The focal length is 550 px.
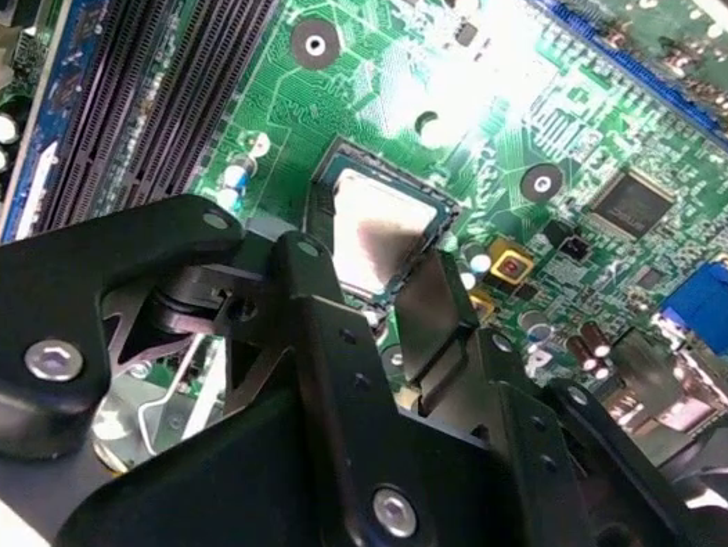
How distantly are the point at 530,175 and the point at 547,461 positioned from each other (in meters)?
0.09

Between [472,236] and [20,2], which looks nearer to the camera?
[20,2]

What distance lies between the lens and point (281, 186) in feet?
0.50

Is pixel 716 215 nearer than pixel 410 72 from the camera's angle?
No

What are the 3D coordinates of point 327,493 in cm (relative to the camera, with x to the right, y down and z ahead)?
(-0.4, 2.7, 6.5)

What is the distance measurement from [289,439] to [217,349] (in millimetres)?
109

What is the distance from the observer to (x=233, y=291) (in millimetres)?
109

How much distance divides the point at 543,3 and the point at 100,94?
0.10 metres

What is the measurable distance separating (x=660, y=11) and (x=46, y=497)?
0.10m

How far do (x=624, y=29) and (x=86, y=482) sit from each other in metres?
0.12

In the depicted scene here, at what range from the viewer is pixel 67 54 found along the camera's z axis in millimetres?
103

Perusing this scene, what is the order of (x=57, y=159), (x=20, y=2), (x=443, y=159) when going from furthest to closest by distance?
(x=443, y=159)
(x=57, y=159)
(x=20, y=2)

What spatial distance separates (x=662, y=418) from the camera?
6.88 inches

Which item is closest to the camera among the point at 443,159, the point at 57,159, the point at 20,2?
the point at 20,2

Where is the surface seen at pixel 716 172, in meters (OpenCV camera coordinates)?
(0.103, -0.030, 0.165)

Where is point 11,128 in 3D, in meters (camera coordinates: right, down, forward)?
(-0.083, -0.034, 0.124)

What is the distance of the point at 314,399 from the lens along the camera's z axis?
0.08 metres

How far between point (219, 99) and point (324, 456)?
0.10 metres

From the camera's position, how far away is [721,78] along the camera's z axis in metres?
0.10

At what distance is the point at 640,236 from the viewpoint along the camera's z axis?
0.17 m

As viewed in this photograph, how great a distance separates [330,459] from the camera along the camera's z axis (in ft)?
0.22

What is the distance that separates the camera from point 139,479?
0.191ft

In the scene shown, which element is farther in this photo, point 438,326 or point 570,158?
point 570,158
